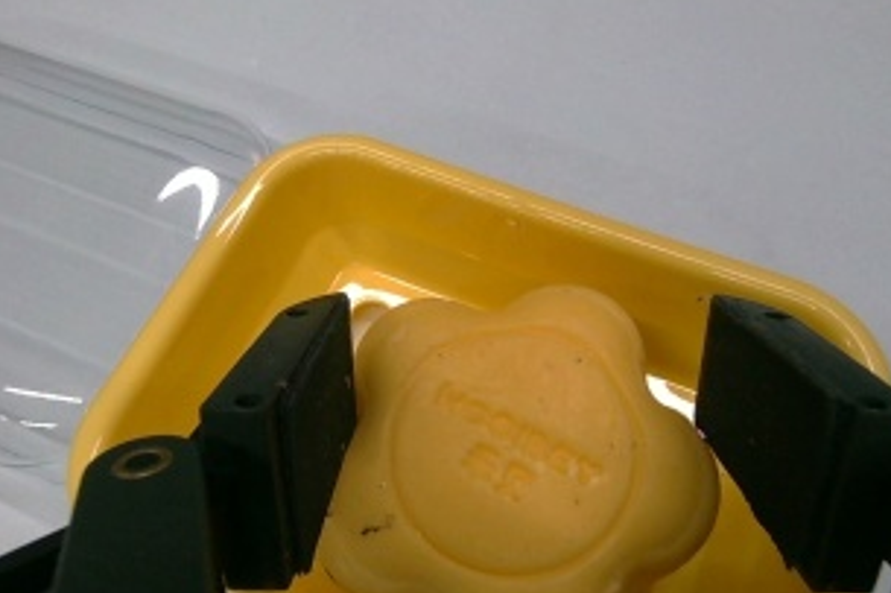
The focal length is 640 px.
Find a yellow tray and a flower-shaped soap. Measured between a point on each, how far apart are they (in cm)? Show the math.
Yellow tray: pixel (354, 217), depth ~ 14.3 cm
Flower-shaped soap: pixel (527, 500), depth ~ 9.1 cm
Gap in the image plane ~ 6.0 cm
Depth gap = 14.3 - 9.1 = 5.2 cm
Straight-line distance = sqrt(gap in the image plane**2 + depth gap**2) = sqrt(6.0**2 + 5.2**2) = 7.9 cm
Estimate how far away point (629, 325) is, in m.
0.108
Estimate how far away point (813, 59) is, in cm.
18.7
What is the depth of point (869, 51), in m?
0.188
